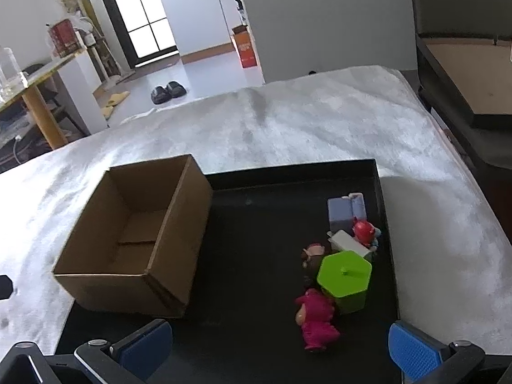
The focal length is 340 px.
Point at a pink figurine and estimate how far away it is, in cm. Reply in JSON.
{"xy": [314, 317], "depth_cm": 31.8}
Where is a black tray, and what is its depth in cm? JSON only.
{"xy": [238, 358], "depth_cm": 32.6}
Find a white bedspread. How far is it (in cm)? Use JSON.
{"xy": [462, 282], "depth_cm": 32.2}
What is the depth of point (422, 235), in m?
0.378
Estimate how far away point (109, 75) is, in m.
2.749
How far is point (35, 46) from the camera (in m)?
1.260
